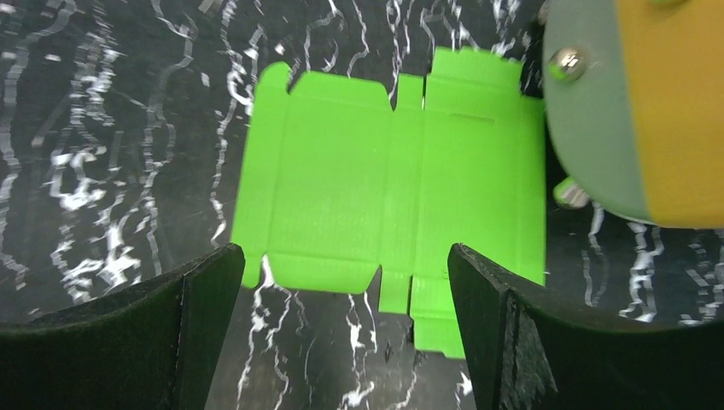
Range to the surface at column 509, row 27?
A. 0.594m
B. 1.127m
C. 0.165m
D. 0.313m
D.
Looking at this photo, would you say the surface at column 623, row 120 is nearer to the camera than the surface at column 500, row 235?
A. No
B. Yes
B.
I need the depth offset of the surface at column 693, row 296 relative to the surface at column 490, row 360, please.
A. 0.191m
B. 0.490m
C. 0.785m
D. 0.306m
A.
